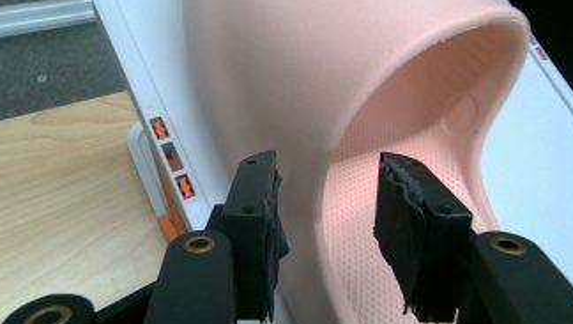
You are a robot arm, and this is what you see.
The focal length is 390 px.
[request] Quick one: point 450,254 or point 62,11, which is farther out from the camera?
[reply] Point 62,11.
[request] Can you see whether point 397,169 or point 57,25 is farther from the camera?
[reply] Point 57,25.
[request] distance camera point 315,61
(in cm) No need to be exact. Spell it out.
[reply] Thirteen centimetres.
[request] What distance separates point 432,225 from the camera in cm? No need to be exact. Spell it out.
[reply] Eight centimetres.
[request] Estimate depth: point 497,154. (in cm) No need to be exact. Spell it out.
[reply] Twenty centimetres.
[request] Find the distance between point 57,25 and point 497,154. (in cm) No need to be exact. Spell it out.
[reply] One hundred twenty-one centimetres.
